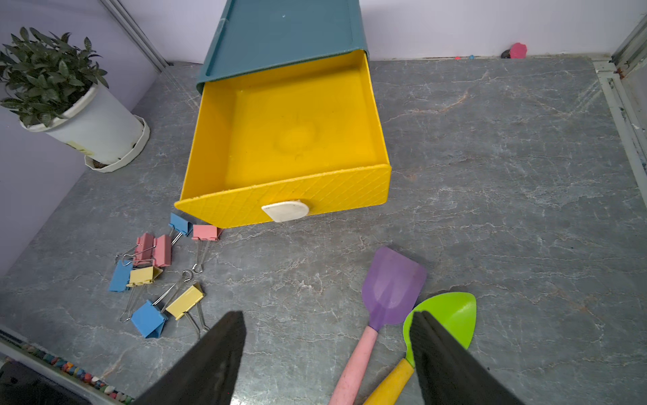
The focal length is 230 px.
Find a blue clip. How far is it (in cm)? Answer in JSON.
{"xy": [122, 270], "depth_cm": 40.7}
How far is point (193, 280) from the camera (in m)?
0.387
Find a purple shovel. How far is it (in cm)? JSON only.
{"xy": [396, 276], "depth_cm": 31.8}
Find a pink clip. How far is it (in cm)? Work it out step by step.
Position in the image: (205, 232)
Opposite edges: (193, 232), (221, 233)
Span in pixels = √((221 − 193)² + (233 − 232)²) = 28 px
Real span ≈ 5.3 cm
Depth = focal length × real span ÷ span in pixels = 230 × 5.3 ÷ 28 = 43.5 cm
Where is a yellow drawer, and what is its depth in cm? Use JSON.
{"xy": [288, 139], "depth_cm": 26.9}
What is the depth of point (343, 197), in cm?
20.5
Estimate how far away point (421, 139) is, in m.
0.432
